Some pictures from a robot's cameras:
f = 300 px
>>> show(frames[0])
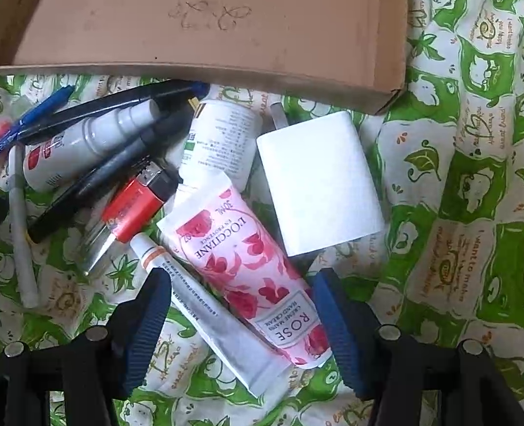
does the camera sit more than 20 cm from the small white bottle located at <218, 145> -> no
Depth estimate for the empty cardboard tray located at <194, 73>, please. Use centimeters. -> 13.0
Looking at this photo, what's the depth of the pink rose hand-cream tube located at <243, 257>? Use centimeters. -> 12.6
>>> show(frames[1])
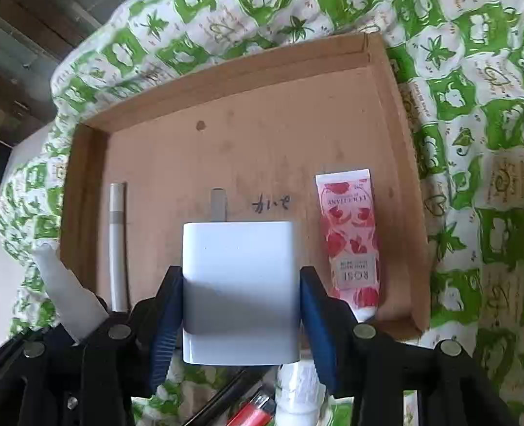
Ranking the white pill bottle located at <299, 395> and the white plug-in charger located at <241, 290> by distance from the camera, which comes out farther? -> white pill bottle
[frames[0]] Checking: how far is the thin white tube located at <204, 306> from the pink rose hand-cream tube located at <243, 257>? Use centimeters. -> 3.5
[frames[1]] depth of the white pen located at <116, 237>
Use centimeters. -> 25.3
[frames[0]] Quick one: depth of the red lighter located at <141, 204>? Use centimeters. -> 15.2
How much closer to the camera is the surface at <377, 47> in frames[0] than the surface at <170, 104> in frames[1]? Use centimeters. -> 12.2
